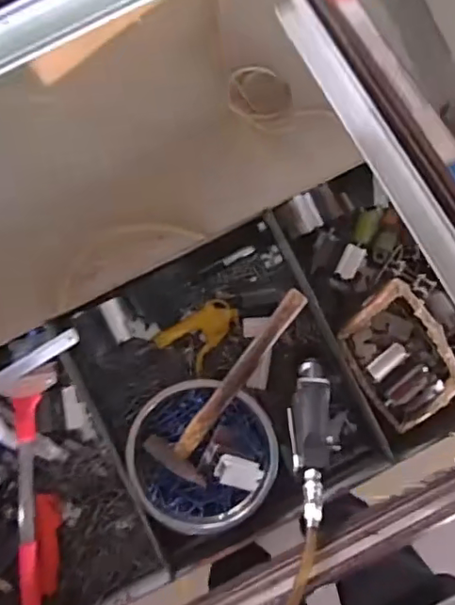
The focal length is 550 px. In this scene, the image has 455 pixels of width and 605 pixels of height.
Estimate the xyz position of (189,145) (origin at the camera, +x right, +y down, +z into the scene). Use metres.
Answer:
(-0.094, -0.390, 1.376)

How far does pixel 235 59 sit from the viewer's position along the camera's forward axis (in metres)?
1.317

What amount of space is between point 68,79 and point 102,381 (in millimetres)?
755

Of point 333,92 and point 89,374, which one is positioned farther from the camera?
point 89,374

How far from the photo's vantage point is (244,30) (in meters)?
1.287

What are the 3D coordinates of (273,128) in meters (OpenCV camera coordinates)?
(0.114, -0.430, 1.374)

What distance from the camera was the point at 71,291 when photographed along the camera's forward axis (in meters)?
1.333

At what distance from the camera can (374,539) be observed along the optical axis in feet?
2.098

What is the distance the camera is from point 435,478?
0.671m

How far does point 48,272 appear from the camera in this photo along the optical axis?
4.240ft

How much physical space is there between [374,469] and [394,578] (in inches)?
6.07

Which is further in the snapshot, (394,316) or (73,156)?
(73,156)

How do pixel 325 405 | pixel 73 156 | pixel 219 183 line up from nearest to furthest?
pixel 325 405 → pixel 73 156 → pixel 219 183

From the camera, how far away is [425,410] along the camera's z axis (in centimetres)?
77.8

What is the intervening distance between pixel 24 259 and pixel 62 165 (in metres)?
0.233

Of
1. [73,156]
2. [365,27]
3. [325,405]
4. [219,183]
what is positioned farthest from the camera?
[219,183]

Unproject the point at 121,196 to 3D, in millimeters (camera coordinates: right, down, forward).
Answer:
(-261, -261, 1356)

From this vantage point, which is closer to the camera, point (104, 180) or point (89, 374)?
point (89, 374)

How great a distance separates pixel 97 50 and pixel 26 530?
3.299ft

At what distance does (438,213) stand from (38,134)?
0.969m

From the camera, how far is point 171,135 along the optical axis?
1357mm

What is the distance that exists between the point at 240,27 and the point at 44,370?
93.5cm

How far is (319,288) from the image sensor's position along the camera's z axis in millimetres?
848
